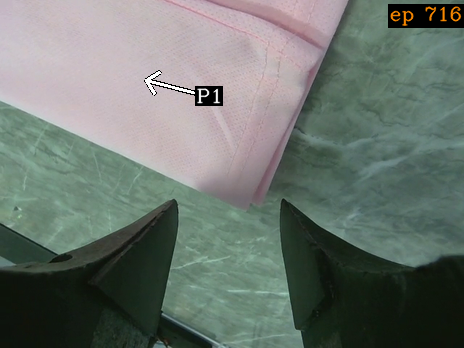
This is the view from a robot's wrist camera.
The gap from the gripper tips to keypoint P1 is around 7.5 centimetres.
